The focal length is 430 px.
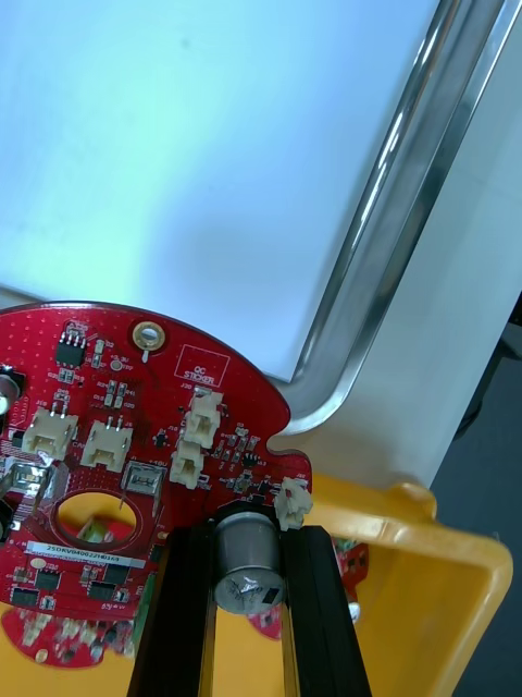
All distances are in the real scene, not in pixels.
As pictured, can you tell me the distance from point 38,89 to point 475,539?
320 millimetres

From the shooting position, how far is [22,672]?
0.851 ft

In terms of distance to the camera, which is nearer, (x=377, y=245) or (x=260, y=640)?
(x=377, y=245)

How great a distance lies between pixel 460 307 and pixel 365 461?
0.378ft

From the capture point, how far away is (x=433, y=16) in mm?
223

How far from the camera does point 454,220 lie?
254 mm

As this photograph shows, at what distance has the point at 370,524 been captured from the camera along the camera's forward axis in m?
0.22

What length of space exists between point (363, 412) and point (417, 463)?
0.193ft

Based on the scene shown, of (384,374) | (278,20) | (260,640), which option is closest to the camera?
(278,20)

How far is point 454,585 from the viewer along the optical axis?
0.25 meters

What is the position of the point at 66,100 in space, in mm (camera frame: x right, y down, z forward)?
(-87, -112, 201)

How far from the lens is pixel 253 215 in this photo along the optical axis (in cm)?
22.8

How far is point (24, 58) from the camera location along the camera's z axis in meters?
0.19

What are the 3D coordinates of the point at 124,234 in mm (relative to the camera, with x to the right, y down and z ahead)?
(-64, -53, 218)

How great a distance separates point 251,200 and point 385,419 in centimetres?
16.0

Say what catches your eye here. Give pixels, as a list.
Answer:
- grey cylinder (247, 561)

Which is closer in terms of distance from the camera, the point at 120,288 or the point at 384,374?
the point at 120,288

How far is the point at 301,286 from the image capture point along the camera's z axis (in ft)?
0.79
